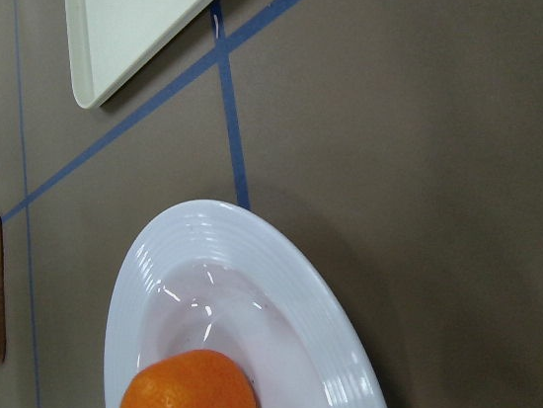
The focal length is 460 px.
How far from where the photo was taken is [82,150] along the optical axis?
423mm

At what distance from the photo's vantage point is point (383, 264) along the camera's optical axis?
191mm

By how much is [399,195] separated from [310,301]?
0.057 metres

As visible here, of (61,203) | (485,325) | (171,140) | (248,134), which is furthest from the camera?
(61,203)

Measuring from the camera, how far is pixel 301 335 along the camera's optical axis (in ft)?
0.575

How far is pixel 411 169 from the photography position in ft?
0.597

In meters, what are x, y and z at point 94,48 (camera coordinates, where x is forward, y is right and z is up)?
(0.396, -0.155, 0.136)

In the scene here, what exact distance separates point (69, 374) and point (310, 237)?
0.353 metres

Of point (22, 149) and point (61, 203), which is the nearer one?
point (61, 203)

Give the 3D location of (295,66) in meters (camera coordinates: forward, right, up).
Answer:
(0.226, 0.012, 0.068)

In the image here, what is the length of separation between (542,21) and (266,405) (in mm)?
192

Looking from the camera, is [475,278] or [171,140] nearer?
[475,278]

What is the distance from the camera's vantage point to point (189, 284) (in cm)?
24.6

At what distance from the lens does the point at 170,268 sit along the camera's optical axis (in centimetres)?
25.2

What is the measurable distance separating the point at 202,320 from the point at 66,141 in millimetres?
290

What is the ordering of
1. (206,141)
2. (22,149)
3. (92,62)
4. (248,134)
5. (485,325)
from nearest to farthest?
(485,325) → (248,134) → (206,141) → (92,62) → (22,149)

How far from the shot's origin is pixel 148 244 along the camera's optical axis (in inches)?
10.30

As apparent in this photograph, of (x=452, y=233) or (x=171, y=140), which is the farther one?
(x=171, y=140)

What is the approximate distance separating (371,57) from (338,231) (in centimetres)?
7.7

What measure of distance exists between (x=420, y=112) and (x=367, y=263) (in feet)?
0.217

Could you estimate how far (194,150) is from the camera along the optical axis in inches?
11.41

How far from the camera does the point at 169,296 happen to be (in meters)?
0.260

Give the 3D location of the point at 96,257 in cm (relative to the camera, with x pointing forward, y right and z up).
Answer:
(40.1, -15.5, -4.7)
